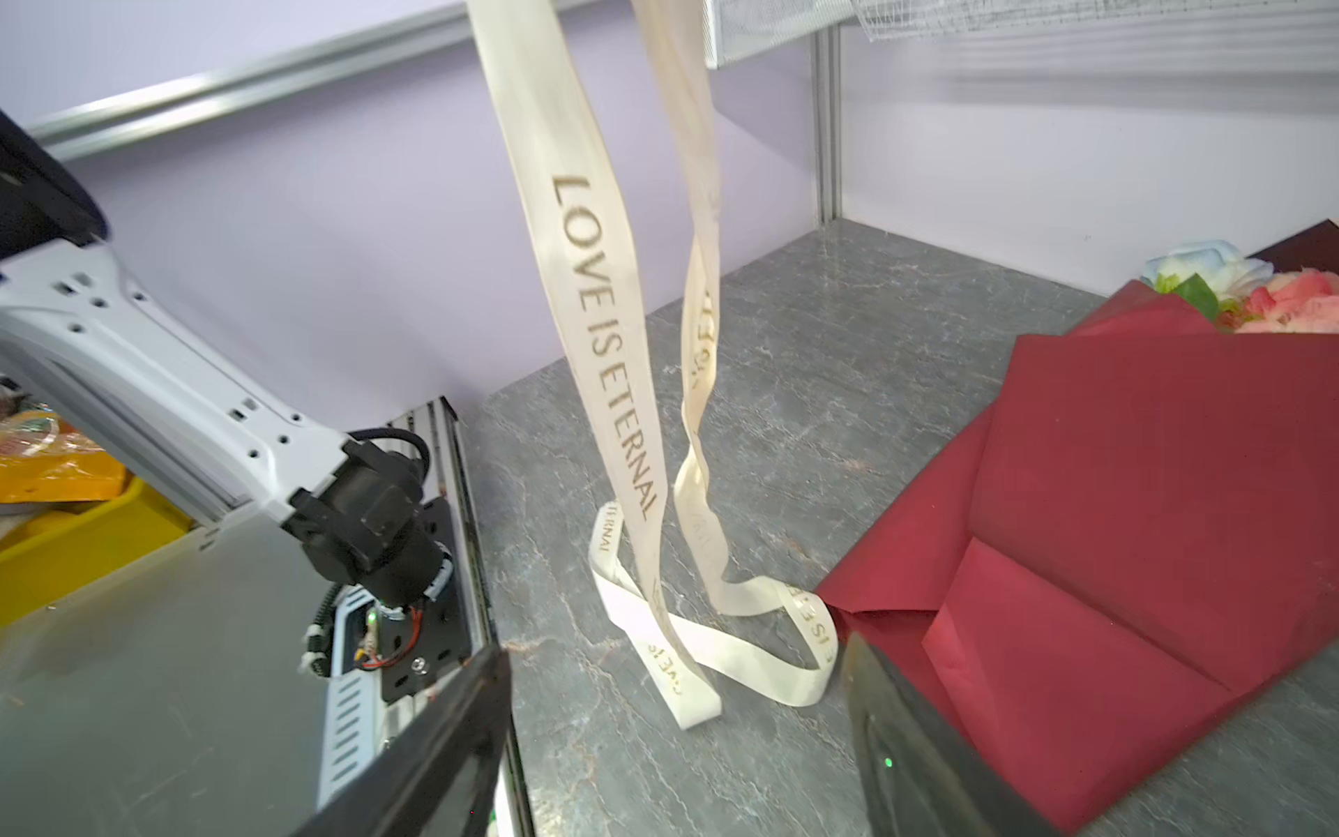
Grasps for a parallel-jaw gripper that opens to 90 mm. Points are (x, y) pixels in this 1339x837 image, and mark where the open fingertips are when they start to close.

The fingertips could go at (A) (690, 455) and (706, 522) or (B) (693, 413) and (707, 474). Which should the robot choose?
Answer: A

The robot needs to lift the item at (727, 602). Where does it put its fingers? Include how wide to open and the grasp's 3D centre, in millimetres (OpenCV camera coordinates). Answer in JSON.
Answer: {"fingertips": [[647, 524], [729, 451]], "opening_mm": 67, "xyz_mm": [9, 47, 282]}

